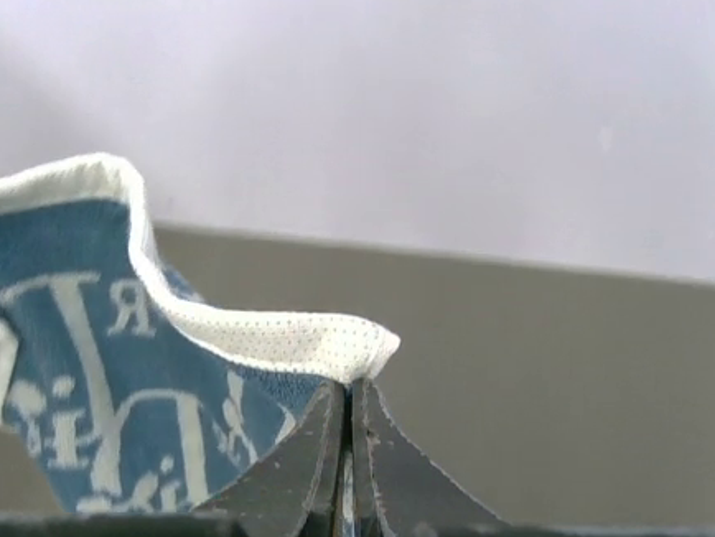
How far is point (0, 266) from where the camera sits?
0.186 meters

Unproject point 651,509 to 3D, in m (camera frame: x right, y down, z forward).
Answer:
(0.230, 0.189, 0.488)

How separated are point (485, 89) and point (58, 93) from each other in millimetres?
401

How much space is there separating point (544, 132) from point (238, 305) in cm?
33.6

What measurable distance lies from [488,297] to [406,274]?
0.086m

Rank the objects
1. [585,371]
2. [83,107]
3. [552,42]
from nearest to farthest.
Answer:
[552,42] < [585,371] < [83,107]

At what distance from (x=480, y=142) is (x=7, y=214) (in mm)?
428

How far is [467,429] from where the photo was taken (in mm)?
547

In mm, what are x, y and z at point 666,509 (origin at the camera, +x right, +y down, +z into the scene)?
(241, 188, 487)

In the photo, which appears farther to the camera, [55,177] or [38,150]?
[38,150]

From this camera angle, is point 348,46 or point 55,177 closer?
point 55,177

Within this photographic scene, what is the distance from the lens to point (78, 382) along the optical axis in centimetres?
20.8

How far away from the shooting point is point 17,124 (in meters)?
0.677

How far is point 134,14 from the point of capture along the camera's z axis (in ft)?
1.732

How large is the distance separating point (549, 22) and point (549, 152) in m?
0.118

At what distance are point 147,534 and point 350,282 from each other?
624 mm

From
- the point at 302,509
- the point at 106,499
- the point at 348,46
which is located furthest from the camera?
the point at 348,46

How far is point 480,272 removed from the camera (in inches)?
25.39

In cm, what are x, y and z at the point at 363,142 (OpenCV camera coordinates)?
(0.5, -11.1, 58.0)

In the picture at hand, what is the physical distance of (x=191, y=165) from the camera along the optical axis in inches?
26.02

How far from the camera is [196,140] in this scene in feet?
2.067

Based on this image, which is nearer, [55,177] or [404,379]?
[55,177]

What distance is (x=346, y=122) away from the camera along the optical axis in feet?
1.860
